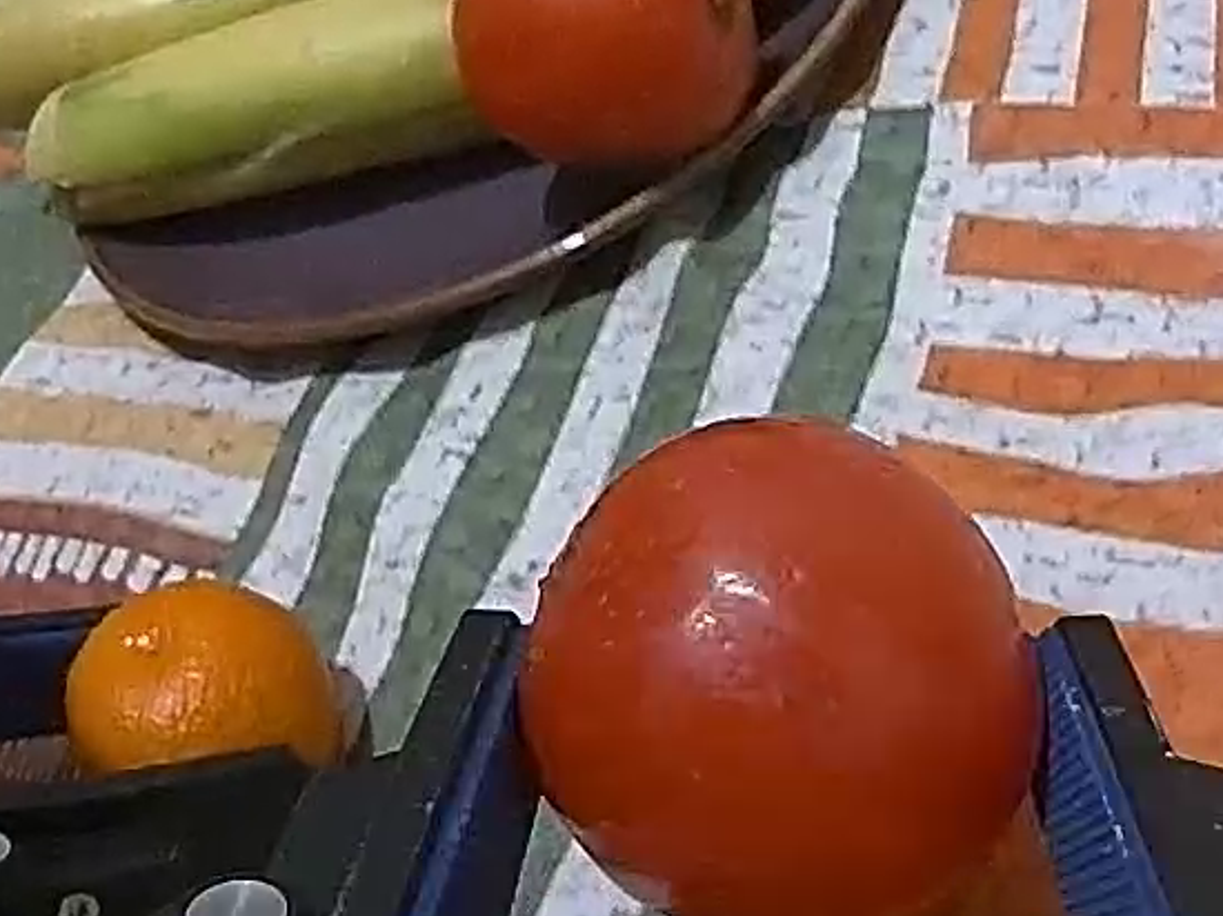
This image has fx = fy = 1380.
[request] the red tomato at (783, 670) how wide
A rough figure will do.
[reply] 4 cm.
[request] For the dark plate at (399, 247) and the red tomato at (783, 670), which is farther from the camera?
[reply] The dark plate.
